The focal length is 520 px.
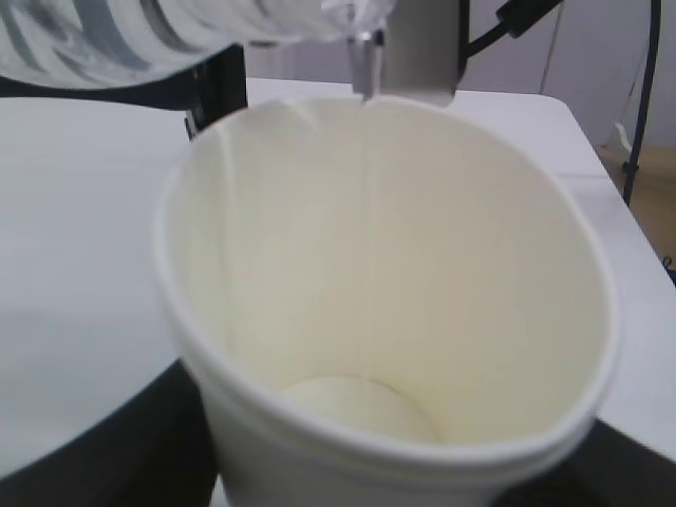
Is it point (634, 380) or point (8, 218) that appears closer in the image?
point (634, 380)

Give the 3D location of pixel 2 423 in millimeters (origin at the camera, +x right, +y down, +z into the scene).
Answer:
(-134, 75, 209)

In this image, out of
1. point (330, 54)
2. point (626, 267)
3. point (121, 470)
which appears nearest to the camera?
point (121, 470)

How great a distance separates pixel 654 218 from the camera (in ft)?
4.635

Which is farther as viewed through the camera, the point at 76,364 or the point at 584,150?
the point at 584,150

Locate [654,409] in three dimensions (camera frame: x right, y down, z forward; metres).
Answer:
(0.129, 0.071, 0.214)

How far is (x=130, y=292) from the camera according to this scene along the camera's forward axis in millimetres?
274

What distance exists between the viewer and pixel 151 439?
0.216 feet

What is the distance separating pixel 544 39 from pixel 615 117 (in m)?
0.355

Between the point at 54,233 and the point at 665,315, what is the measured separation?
0.341 meters

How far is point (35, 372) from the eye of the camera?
0.231 meters

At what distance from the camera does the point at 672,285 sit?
0.914 feet

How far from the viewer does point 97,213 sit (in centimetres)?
33.6

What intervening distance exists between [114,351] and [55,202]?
0.511ft

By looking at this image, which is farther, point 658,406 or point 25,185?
point 25,185

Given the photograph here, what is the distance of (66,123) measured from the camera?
0.456 metres

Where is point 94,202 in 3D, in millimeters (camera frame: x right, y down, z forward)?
(-162, -23, 348)

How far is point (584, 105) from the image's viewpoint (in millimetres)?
1528

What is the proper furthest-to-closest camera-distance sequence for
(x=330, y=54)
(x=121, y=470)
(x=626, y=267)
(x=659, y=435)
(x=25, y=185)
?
(x=330, y=54), (x=25, y=185), (x=626, y=267), (x=659, y=435), (x=121, y=470)

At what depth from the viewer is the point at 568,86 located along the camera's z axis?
4.890 ft

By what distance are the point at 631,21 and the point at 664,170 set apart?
1.633 ft

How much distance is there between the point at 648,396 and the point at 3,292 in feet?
1.021

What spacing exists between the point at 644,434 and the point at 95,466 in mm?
213
